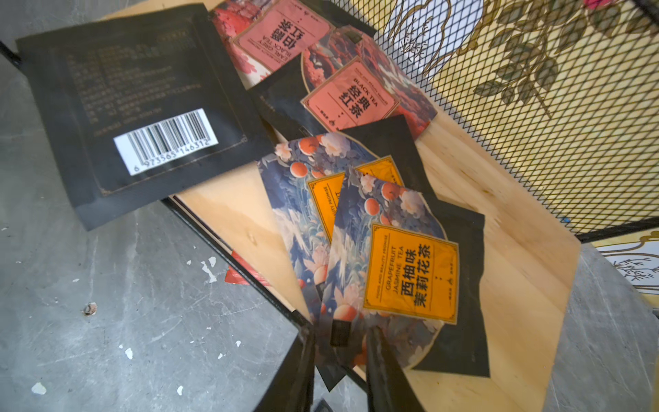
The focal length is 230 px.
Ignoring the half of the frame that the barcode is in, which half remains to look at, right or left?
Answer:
right
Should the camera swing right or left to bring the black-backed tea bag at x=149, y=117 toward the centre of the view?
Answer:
left
